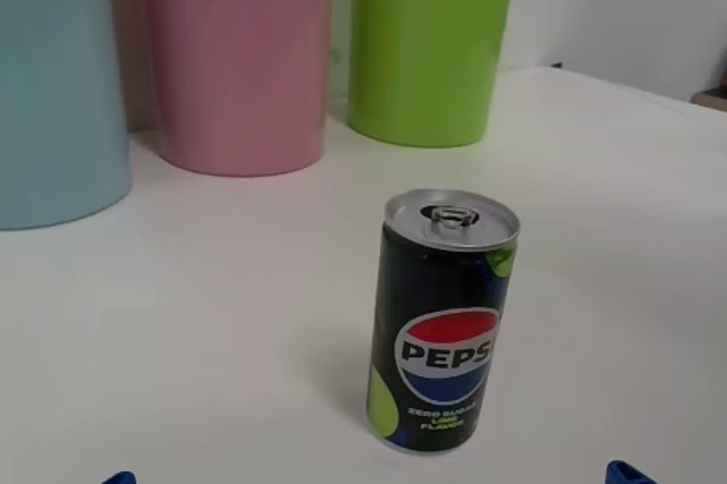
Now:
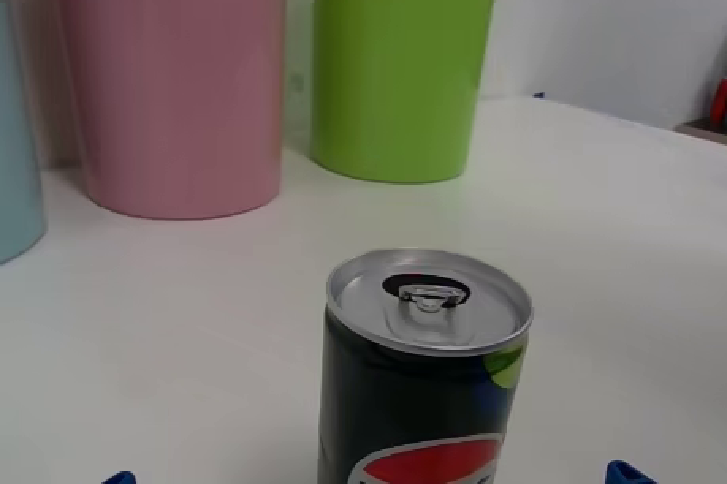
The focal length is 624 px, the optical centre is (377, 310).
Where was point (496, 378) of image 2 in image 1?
[495, 269]
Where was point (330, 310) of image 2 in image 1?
[387, 225]
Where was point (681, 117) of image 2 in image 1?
[700, 86]
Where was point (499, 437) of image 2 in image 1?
[498, 313]
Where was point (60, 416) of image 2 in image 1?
[172, 320]
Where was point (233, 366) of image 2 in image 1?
[297, 288]
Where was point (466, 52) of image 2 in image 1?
[487, 30]
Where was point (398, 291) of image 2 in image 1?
[431, 215]
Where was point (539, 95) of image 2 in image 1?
[557, 65]
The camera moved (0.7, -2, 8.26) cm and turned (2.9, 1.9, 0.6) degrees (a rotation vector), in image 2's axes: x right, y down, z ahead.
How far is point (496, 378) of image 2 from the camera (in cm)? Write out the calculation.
In image 1: (495, 269)
Lens distortion: small
With the camera's turn undone = (495, 269) rotated by (-2.9, -1.9, -0.6) degrees = (473, 300)
Shift in y = 300 − 378 = -78 px
Pixels from centre = 300 − 310 = -10 px
Depth = (focal length × move down − pixels from centre × move ahead) / shift = (624 × (-2) − (-10) × 8.26) / (-78) = (-1248 − (-82.6)) / (-78) = -1165.4 / (-78) = 14.9 cm
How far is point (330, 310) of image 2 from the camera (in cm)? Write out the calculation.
In image 1: (387, 225)
Lens distortion: small
With the camera's turn undone = (387, 225) rotated by (-2.9, -1.9, -0.6) degrees = (366, 257)
Shift in y = 257 − 310 = -53 px
Pixels from centre = 257 − 310 = -53 px
Depth = (focal length × move down − pixels from centre × move ahead) / shift = (624 × (-2) − (-53) × 8.26) / (-53) = (-1248 − (-437.78)) / (-53) = -810.22 / (-53) = 15.3 cm
